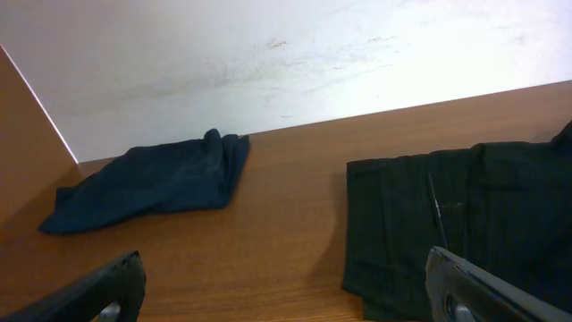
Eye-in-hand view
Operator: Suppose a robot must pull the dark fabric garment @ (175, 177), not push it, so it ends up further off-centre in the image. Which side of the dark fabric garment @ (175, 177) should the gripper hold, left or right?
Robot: Left
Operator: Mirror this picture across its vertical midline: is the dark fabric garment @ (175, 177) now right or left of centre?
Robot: Right
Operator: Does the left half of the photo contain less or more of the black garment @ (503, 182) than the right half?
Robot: Less
